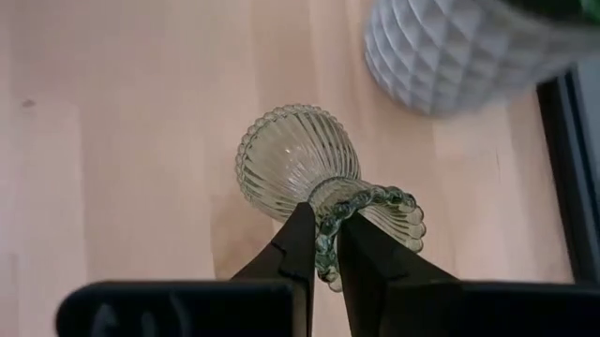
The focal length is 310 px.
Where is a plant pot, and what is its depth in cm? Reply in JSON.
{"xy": [459, 52], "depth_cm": 16.3}
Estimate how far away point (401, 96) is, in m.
0.236
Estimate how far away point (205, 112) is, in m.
0.239
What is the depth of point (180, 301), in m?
0.034
